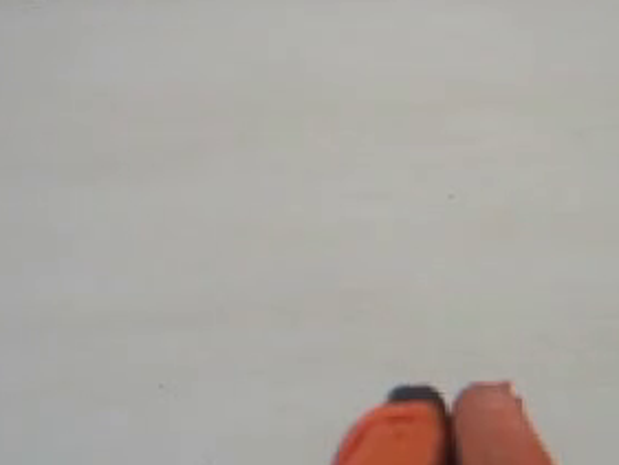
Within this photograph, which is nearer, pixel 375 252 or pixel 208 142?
pixel 375 252

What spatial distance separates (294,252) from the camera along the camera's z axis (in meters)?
0.439

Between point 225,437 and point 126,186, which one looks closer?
point 225,437

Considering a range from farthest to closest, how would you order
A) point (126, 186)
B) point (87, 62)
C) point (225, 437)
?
1. point (87, 62)
2. point (126, 186)
3. point (225, 437)

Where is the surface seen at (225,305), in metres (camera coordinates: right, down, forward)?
(-0.031, 0.027, 0.416)

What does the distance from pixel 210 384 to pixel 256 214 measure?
0.098 metres

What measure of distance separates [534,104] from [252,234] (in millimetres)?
165

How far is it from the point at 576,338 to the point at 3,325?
20.9cm

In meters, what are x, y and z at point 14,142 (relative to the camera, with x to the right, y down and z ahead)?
(-0.133, -0.042, 0.516)

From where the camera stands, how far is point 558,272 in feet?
1.379

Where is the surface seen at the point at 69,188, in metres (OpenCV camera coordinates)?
(-0.102, -0.019, 0.484)

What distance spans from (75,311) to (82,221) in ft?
0.188

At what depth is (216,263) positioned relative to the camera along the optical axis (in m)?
0.437

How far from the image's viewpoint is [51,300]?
1.392 feet

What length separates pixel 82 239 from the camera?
45.5 centimetres

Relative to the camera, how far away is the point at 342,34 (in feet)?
1.949

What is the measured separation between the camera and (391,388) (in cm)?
37.7

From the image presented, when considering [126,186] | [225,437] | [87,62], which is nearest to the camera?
[225,437]

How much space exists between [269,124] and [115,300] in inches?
5.28

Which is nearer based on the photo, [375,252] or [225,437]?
[225,437]

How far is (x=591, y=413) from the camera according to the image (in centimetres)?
36.1

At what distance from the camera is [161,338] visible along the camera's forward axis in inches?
15.90

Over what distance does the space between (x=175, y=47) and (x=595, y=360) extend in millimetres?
305
